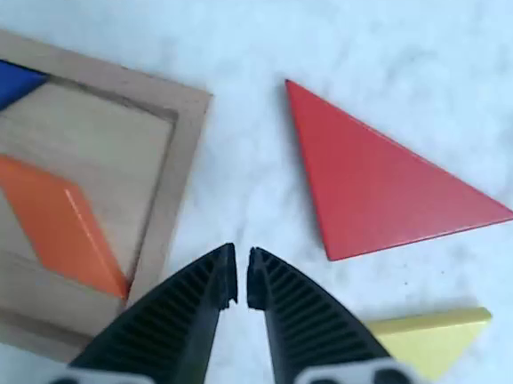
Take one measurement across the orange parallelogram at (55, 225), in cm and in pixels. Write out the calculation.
Actual size ≈ 2.7 cm
Edges: (29, 240), (91, 207)
Size in the image = sqrt((91 - 29)^2 + (240 - 207)^2) = 70 px
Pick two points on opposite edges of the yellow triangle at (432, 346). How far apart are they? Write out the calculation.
Actual size ≈ 2.5 cm
Edges: (427, 313), (437, 378)
Size in the image = sqrt((437 - 427)^2 + (378 - 313)^2) = 66 px
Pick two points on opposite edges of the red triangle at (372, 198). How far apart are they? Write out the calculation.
Actual size ≈ 4.7 cm
Edges: (335, 261), (403, 146)
Size in the image = sqrt((403 - 335)^2 + (261 - 146)^2) = 134 px
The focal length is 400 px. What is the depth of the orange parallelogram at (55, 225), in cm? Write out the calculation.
Depth = focal length * actual size / size in the image = 400 * 2.7 / 70 = 15.4 cm
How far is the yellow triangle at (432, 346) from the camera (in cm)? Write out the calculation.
Depth = focal length * actual size / size in the image = 400 * 2.5 / 66 = 15.2 cm
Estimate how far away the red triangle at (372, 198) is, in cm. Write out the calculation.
Depth = focal length * actual size / size in the image = 400 * 4.7 / 134 = 14.0 cm
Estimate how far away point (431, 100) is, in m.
0.14
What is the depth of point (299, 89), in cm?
13.7
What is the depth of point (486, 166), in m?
0.14
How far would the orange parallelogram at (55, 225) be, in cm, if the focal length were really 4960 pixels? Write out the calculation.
Depth = focal length * actual size / size in the image = 4960 * 2.7 / 70 = 191.3 cm
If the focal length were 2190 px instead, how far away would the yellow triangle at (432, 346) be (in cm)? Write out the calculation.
Depth = focal length * actual size / size in the image = 2190 * 2.5 / 66 = 83.0 cm
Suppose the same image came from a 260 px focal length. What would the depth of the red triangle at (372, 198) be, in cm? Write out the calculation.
Depth = focal length * actual size / size in the image = 260 * 4.7 / 134 = 9.1 cm
